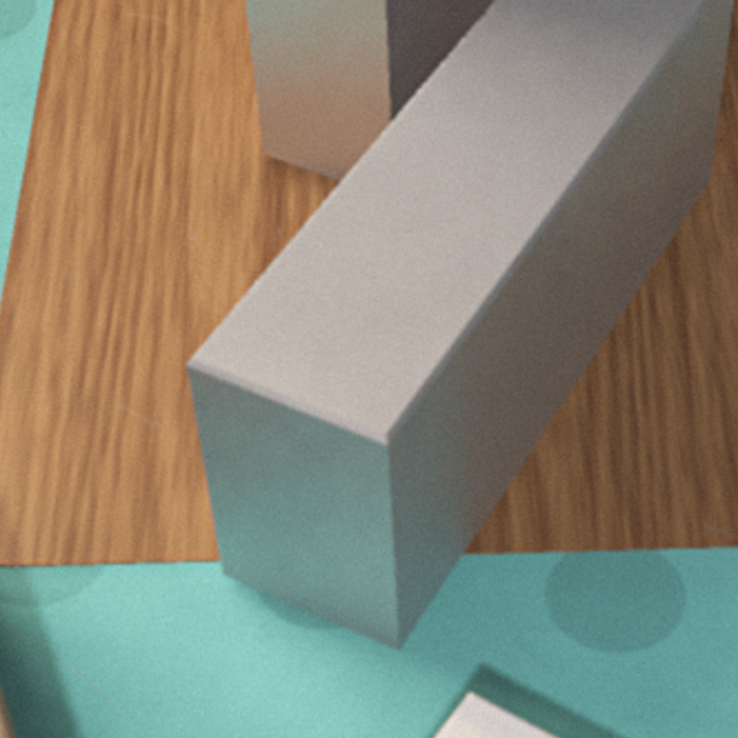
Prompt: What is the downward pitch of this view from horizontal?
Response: 46°

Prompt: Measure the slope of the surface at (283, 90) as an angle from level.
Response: 90°

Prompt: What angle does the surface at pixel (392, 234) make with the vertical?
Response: 90°

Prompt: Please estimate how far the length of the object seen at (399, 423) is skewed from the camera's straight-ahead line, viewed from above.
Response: 32°

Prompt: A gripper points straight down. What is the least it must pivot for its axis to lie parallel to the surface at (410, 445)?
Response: 0°

